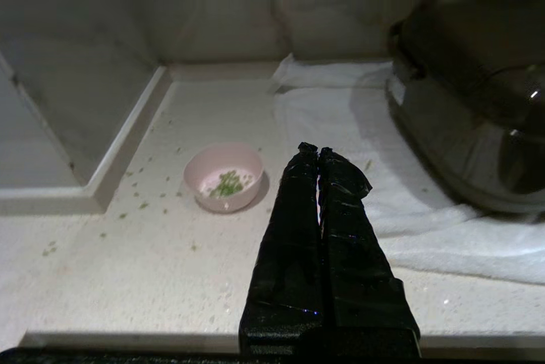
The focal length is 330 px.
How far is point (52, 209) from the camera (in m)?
0.49
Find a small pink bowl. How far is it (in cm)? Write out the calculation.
Pixel: (223, 157)
Edges: (195, 198), (257, 153)
Apparent size = sqrt((257 - 195)**2 + (198 - 153)**2) = 77 px
Physical size ~ 11.9 cm
Depth = focal length * physical size / apparent size = 330 * 11.9 / 77 = 51.0 cm
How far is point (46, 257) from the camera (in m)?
0.45
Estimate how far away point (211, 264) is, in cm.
42.6
